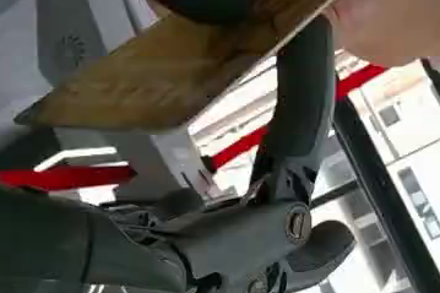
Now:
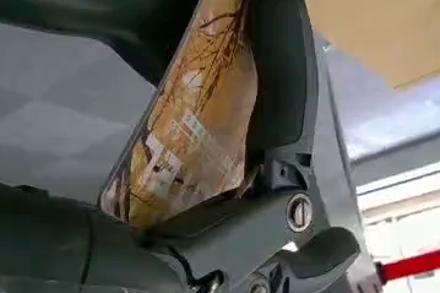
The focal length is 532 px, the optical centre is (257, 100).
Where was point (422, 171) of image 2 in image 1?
[251, 79]
